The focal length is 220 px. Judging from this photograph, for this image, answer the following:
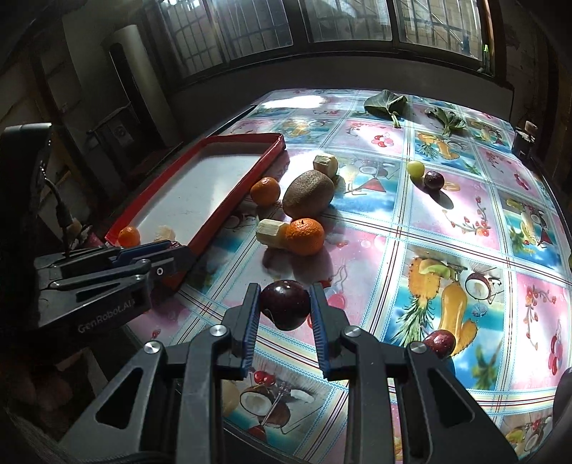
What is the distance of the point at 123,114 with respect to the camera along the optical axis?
115.6cm

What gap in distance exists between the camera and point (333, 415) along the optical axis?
10.9 cm

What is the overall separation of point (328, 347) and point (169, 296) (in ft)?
0.64

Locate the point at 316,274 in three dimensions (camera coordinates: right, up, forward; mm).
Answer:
(29, -35, 193)

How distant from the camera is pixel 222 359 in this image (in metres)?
0.07

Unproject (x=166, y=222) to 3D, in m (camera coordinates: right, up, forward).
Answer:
(-0.173, 0.019, 0.292)

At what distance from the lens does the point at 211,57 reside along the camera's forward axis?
136.3 cm

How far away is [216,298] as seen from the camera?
196 millimetres

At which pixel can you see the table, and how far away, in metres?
(447,221), 0.194 metres

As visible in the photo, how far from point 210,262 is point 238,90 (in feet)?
5.13

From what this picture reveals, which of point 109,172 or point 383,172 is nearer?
point 383,172

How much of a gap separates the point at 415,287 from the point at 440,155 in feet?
0.81

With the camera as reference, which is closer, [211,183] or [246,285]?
[246,285]

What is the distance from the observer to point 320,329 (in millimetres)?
82

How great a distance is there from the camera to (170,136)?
5.374 ft

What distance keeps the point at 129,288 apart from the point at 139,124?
1.88 metres

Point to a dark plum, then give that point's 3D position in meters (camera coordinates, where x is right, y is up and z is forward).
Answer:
(285,309), at (0.001, -0.036, 0.103)

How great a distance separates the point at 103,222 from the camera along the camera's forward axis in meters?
1.26

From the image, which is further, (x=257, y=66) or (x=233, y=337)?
(x=257, y=66)
